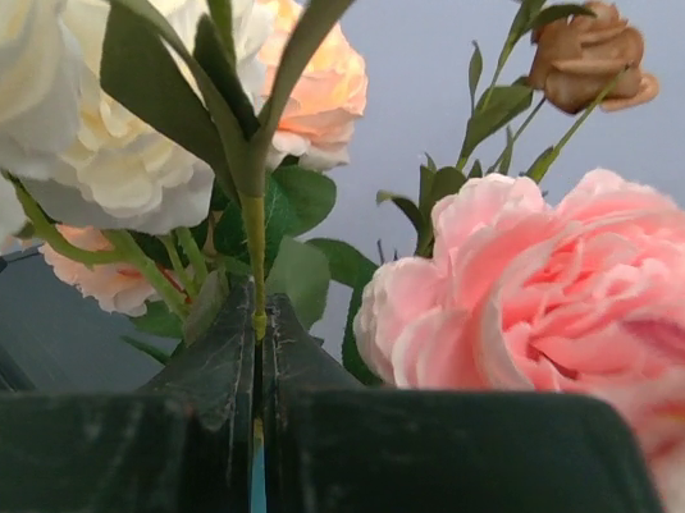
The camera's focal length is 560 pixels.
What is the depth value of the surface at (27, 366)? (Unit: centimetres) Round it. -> Its depth is about 42 cm.
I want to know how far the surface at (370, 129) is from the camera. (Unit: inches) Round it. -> About 20 in from the camera.
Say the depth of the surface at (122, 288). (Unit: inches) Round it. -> I'd estimate 7 in.
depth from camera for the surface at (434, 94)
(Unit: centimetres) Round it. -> Around 46 cm.
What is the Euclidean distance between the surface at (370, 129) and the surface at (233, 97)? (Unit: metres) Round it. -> About 0.42 m, straight-line.
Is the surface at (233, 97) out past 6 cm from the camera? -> Yes
